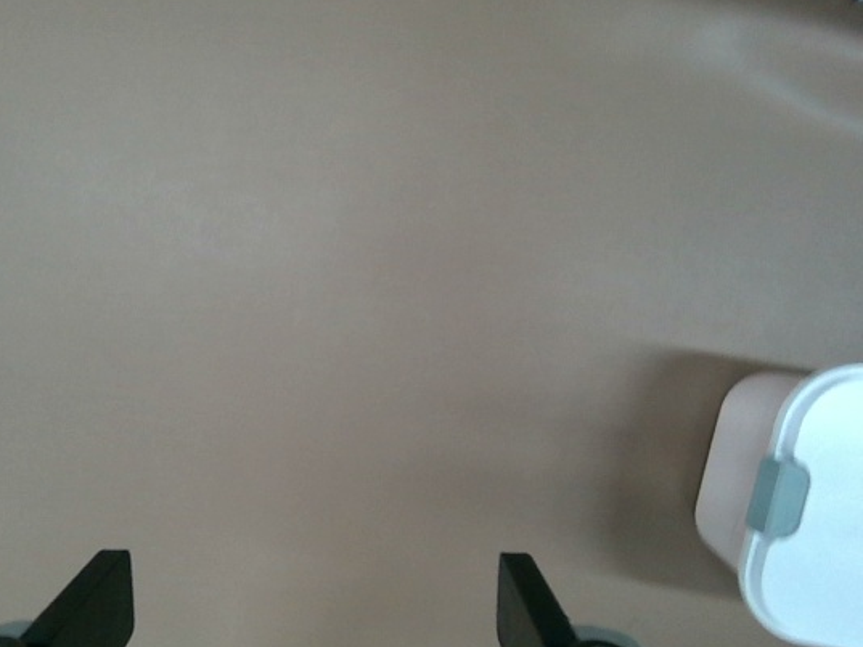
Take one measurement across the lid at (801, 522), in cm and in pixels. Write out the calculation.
True span ≈ 22.4 cm
Endpoints: (801, 384), (801, 642)
Span in the image = 642 - 384 = 258 px
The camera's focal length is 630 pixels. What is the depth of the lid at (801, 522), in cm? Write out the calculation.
Depth = focal length · true span / span in the image = 630 · 22.4 / 258 = 54.7 cm
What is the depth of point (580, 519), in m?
0.664
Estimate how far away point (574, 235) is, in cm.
63.8
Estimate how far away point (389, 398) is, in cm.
66.0
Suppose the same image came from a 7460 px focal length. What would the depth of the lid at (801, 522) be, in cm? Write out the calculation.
Depth = focal length · true span / span in the image = 7460 · 22.4 / 258 = 647.7 cm
